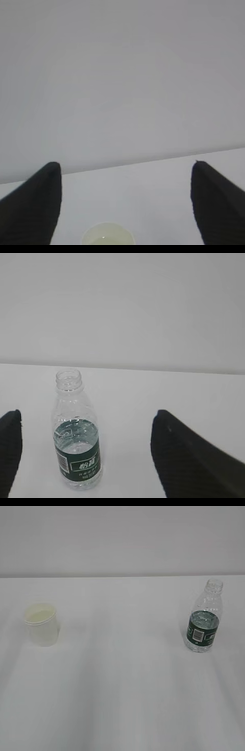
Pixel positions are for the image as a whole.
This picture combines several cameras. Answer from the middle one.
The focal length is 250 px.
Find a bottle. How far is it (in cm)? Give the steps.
Location: (76, 431)
Edge pixels: (53, 430), (97, 426)
Apparent size = sqrt((97 - 53)^2 + (430 - 426)^2) = 44 px
Real size: about 5.5 cm
Depth = focal length * real size / apparent size = 250 * 5.5 / 44 = 31.2 cm
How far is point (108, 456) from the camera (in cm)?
39.3
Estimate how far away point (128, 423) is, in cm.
45.2
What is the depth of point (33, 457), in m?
0.40
